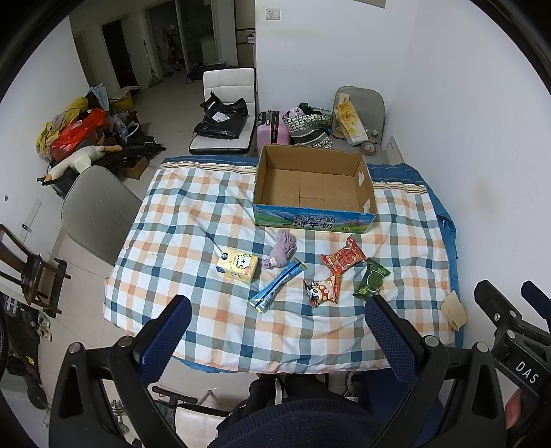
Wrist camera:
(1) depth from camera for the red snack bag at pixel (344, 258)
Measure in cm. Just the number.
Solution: 54.7
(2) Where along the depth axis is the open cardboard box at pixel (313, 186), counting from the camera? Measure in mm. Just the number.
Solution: 684
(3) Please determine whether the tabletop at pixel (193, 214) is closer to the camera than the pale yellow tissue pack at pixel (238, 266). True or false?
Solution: false
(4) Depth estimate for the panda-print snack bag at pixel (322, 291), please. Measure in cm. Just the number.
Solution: 48.9
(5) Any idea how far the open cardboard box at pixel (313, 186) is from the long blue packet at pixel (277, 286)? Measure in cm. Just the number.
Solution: 35.5
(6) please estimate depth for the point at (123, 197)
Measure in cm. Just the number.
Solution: 84.3
